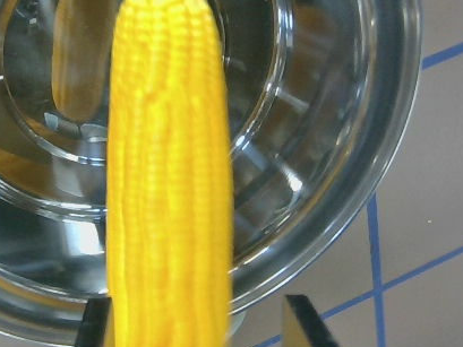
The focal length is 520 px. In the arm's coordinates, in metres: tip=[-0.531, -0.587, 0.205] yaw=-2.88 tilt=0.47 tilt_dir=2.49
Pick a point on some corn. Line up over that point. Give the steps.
Corn: pixel (169, 163)
Going straight down, the gripper lands at: (139, 209)
Gap right in the image ≈ 0.014 m
Gap up in the image ≈ 0.018 m
Image right, in the arm's axes = (cos(yaw), sin(yaw)) = (cos(-2.88), sin(-2.88)) = (-0.966, -0.259)
Image up, in the arm's axes = (-sin(yaw), cos(yaw)) = (0.259, -0.966)
Move = gap right · image right + gap up · image up = 0.014 · (-0.966, -0.259) + 0.018 · (0.259, -0.966) = (-0.009, -0.021) m
Target = tip + move = (-0.531, -0.587) + (-0.009, -0.021) = (-0.540, -0.608) m
Length of the move = √((-0.009)² + (-0.021)²) = 0.023 m
Lined up before moving (within 0.02 m)? 0.023 ≥ 0.02, so no
